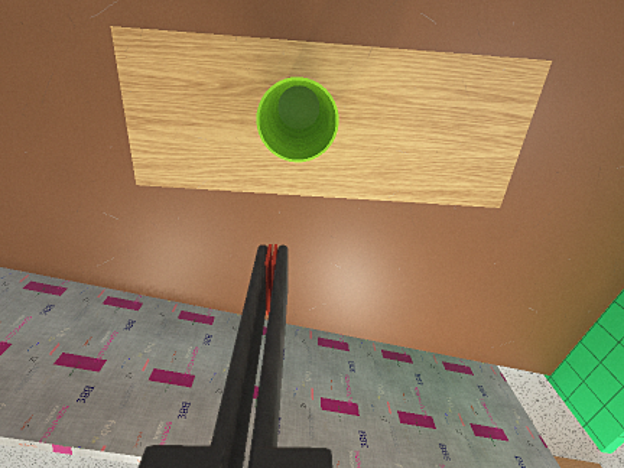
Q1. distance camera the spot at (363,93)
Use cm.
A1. 46.7

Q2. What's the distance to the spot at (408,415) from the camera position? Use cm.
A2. 70.5

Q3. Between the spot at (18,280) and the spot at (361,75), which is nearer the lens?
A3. spot at (361,75)

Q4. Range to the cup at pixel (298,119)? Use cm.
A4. 47.7

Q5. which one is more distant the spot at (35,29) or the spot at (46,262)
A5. spot at (46,262)

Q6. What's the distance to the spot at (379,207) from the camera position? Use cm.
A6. 54.8

